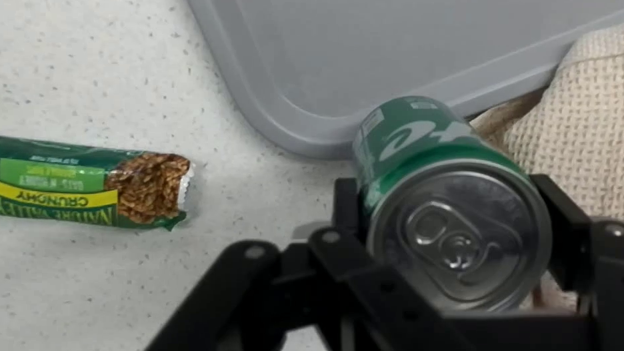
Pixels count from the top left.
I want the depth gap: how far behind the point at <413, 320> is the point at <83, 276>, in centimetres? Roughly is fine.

23 centimetres

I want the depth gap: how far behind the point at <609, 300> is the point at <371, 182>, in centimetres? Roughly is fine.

7 centimetres

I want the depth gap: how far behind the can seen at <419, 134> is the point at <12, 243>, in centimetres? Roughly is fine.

15 centimetres

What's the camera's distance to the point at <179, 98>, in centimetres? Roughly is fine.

28 centimetres

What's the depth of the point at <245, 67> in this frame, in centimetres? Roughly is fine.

26 centimetres

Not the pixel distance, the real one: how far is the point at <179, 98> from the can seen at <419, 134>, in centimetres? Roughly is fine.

16 centimetres

